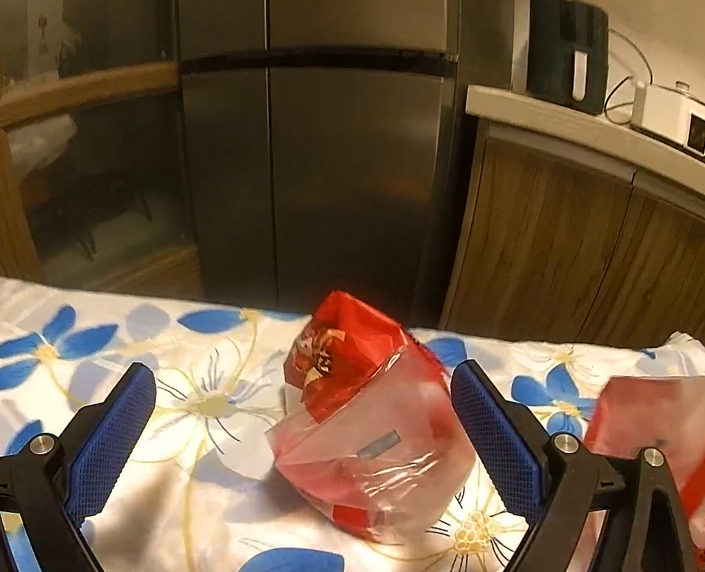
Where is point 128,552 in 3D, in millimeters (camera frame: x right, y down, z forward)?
(-87, 114, 100)

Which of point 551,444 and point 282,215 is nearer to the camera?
point 551,444

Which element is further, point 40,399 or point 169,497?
point 40,399

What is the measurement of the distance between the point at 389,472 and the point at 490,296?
0.705 m

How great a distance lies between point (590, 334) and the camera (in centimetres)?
64.2

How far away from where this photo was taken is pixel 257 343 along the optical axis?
0.737ft

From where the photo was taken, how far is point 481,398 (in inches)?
3.72

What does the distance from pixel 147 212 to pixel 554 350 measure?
42.31 inches

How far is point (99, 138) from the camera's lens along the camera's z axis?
0.724 m

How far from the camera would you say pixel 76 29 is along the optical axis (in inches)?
21.05

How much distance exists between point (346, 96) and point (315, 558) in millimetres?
626

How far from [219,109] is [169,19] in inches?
14.54

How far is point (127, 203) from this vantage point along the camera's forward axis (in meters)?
0.886

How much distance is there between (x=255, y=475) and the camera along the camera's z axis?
147mm

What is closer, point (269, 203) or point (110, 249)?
point (269, 203)

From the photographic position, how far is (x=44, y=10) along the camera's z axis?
426mm

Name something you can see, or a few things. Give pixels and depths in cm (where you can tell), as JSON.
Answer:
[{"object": "crumpled red-and-clear bag", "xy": [367, 443]}, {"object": "floral cloth", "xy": [26, 366], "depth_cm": 16.6}]

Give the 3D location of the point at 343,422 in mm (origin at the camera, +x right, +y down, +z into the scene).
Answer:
(-2, 39, 100)
